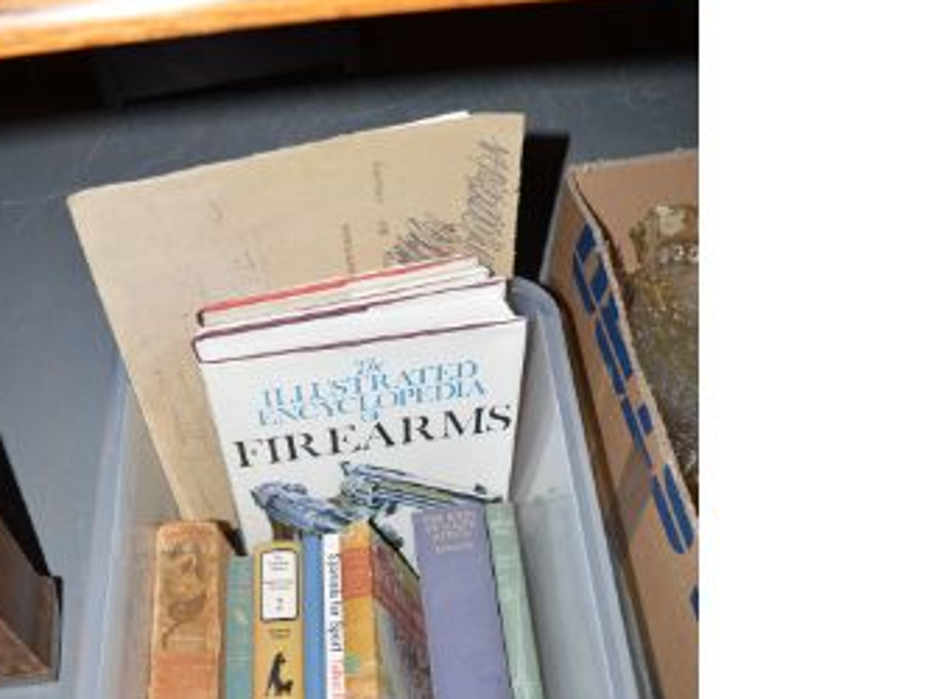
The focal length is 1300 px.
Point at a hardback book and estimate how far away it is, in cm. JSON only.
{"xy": [367, 406], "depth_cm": 86.3}
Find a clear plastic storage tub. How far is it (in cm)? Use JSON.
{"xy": [566, 638], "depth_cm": 89.9}
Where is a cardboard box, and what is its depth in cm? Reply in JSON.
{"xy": [633, 415], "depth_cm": 94.3}
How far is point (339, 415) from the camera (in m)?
0.87
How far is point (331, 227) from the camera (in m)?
0.82
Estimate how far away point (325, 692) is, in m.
0.86
